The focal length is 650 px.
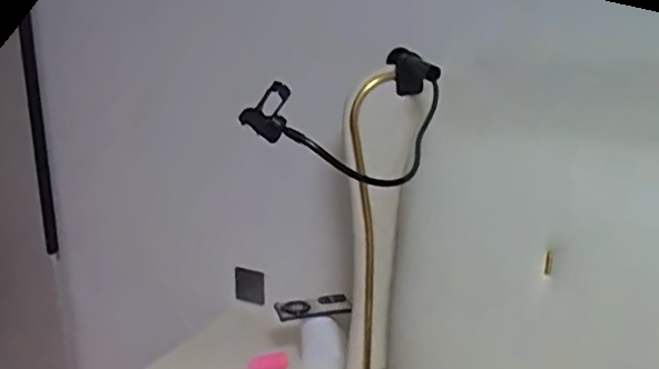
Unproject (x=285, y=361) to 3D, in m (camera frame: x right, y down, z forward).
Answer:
(-0.098, 0.398, 1.454)

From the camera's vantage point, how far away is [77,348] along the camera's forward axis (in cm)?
179.6

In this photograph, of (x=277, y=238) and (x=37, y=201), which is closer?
(x=277, y=238)

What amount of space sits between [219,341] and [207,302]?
0.11 m

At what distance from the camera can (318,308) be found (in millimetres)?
1411

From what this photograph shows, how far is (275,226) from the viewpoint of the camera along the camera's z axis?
147.9 centimetres

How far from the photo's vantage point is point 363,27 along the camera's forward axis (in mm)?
517

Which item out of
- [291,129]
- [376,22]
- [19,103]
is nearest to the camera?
[376,22]

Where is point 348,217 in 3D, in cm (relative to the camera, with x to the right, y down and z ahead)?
(3.7, 6.3, 125.0)

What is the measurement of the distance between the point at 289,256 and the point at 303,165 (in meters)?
0.25

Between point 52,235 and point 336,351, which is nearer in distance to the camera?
point 336,351

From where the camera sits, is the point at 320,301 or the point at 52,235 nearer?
the point at 320,301

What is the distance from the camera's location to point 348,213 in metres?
1.25

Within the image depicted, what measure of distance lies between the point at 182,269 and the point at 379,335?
1.903 feet

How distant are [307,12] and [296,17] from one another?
3.1cm

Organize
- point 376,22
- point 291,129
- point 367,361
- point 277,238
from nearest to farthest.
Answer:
point 376,22 → point 291,129 → point 367,361 → point 277,238

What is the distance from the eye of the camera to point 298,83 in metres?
0.71

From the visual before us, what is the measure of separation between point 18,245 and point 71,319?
25.5cm

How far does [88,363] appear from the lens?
179.0 centimetres

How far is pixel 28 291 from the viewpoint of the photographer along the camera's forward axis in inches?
71.44

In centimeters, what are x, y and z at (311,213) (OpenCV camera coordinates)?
(-3.9, 6.2, 136.4)

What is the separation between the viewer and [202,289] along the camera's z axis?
161.4cm

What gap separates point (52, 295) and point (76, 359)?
191 millimetres
